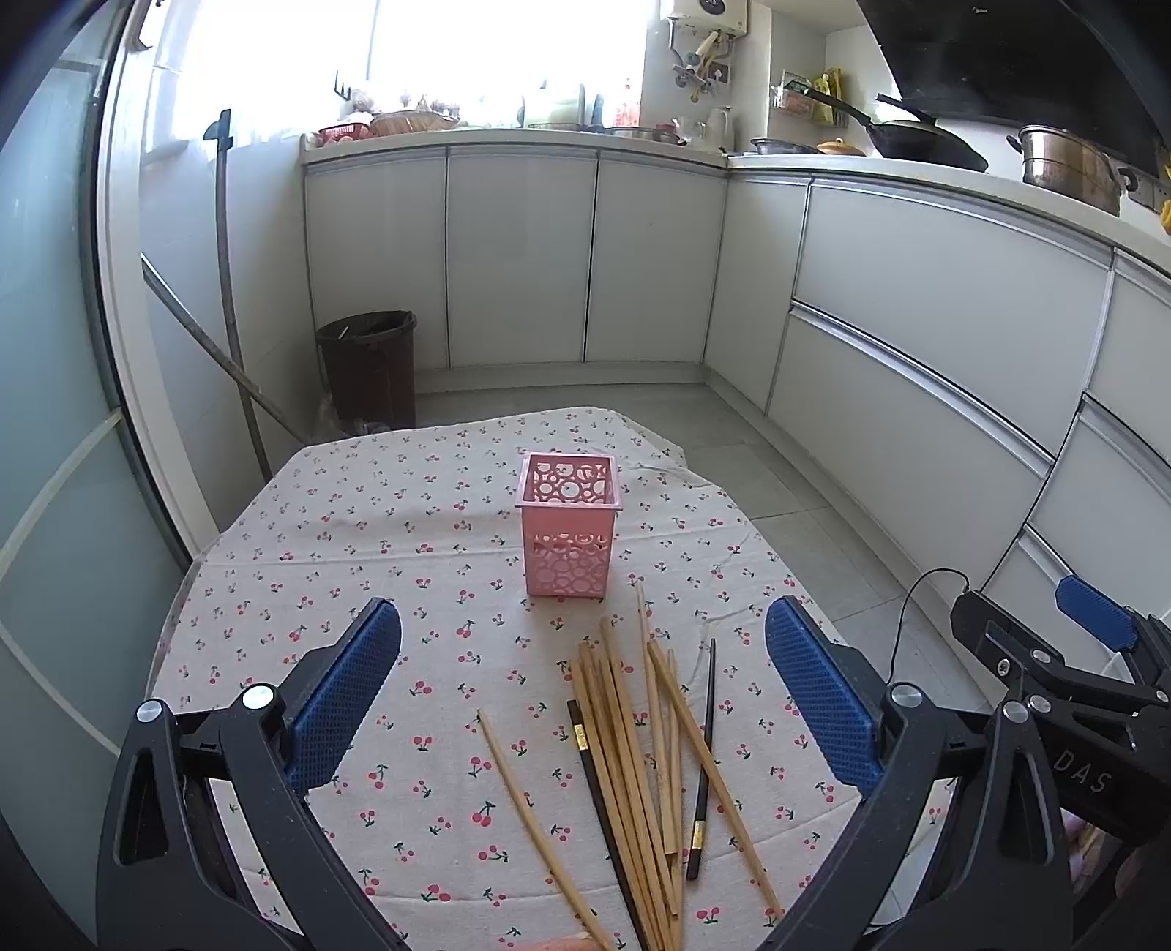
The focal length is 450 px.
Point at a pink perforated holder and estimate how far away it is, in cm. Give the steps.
Pixel: (571, 553)
Endpoints: (565, 595), (570, 454)
Size in pixels = sqrt((570 - 565)**2 + (595 - 454)**2) = 141 px
Physical size ~ 12.2 cm
Distance from the camera = focal length * physical size / size in pixels = 450 * 12.2 / 141 = 38.9 cm
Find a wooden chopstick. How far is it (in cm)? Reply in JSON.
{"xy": [550, 856], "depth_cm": 19.8}
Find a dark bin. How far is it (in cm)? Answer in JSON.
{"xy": [367, 351], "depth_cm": 90.8}
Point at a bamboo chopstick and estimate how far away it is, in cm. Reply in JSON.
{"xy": [652, 685], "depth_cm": 31.2}
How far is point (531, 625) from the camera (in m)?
0.358
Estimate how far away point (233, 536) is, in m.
0.400
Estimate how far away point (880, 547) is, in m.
0.796
